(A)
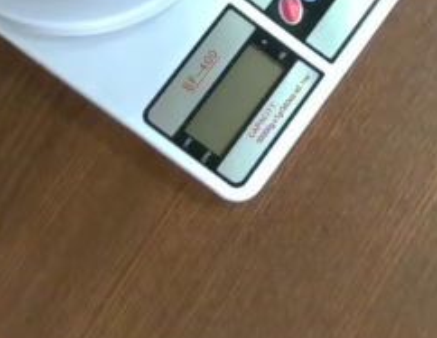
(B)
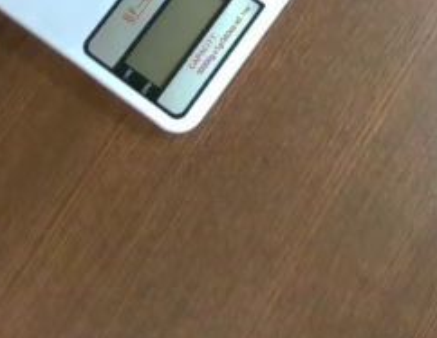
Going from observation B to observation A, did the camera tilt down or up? up
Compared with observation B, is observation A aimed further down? no
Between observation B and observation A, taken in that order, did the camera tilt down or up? up
